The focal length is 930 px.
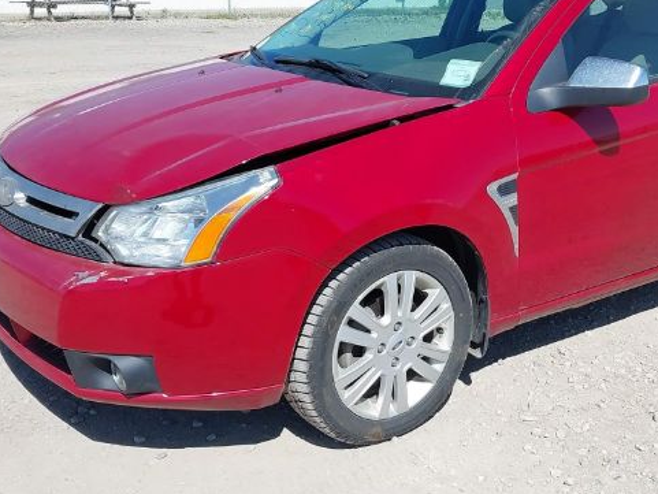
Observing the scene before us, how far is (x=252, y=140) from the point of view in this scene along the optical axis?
10.1 feet

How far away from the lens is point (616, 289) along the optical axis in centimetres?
391

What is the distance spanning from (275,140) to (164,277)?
1.93ft

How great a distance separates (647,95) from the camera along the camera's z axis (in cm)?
348

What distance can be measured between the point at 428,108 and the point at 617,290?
1277 mm

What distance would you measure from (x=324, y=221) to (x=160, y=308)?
566mm

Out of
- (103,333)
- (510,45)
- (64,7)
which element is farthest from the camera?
(64,7)

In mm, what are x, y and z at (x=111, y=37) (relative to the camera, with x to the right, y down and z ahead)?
(-3975, -3843, 17183)

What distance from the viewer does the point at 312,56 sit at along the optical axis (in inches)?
159

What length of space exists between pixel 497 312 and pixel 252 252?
110cm

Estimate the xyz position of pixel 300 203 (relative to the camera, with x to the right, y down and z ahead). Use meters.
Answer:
(-0.09, -0.14, 2.94)

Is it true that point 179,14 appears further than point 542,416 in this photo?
Yes

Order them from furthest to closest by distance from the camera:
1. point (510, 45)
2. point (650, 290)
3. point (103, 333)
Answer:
point (650, 290) → point (510, 45) → point (103, 333)

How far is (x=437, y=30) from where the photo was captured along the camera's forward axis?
13.3 ft

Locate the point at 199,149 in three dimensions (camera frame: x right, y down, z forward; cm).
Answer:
(-43, -32, 308)

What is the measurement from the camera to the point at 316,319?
9.98 ft

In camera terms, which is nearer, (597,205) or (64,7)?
(597,205)

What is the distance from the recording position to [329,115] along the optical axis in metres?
3.25

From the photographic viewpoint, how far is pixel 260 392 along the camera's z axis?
3069 mm

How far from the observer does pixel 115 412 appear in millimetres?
3614

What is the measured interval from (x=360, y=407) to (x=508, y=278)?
2.42 ft

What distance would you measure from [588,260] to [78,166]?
2.00 meters

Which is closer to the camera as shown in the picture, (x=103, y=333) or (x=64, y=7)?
(x=103, y=333)
